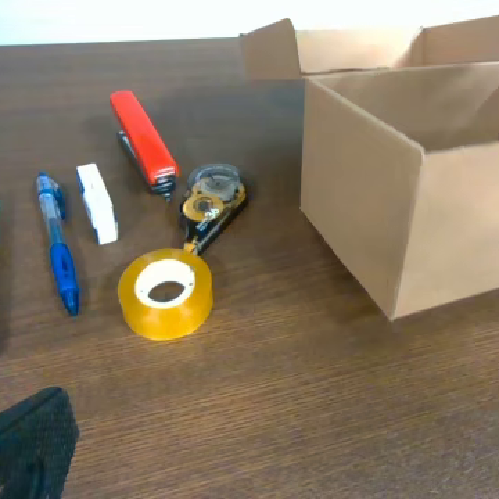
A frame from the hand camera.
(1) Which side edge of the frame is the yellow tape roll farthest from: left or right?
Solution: right
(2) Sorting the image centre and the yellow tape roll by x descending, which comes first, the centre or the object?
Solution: the centre
